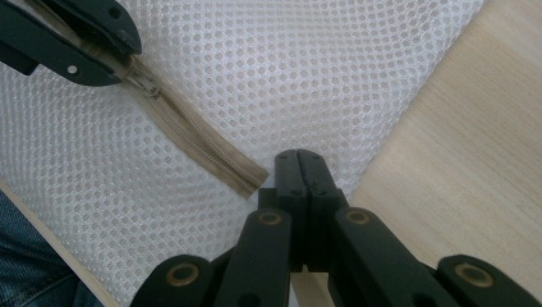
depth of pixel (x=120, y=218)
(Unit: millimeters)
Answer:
Roughly 116mm from the viewpoint.
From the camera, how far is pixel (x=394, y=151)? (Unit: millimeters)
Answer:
Roughly 113mm.
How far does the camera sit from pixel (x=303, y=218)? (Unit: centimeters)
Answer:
Estimated at 7.3cm.
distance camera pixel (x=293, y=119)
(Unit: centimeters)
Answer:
I'd estimate 11.3cm.
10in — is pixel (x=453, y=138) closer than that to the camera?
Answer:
Yes.
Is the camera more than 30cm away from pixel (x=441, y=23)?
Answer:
No.
